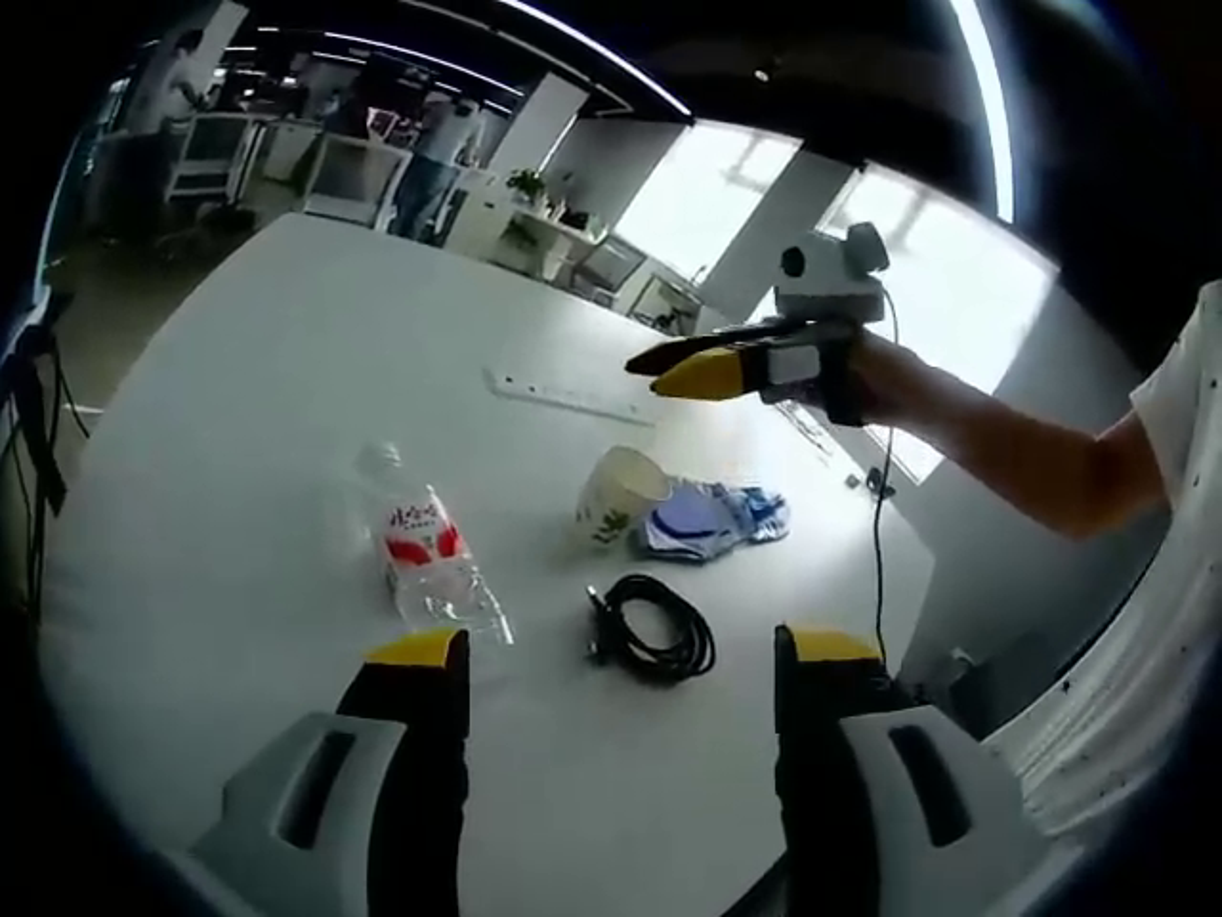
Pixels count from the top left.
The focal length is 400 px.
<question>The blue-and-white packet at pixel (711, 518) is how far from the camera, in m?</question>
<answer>~0.506 meters.</answer>
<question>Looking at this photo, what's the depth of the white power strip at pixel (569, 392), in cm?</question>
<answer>~58.9 centimeters.</answer>
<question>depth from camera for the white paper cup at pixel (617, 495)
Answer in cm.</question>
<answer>~32.9 centimeters.</answer>
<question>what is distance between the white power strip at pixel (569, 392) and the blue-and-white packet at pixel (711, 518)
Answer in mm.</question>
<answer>~272 millimeters.</answer>
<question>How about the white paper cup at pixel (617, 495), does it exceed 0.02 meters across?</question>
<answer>Yes.</answer>
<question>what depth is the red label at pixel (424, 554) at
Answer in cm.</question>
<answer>~20.2 centimeters.</answer>
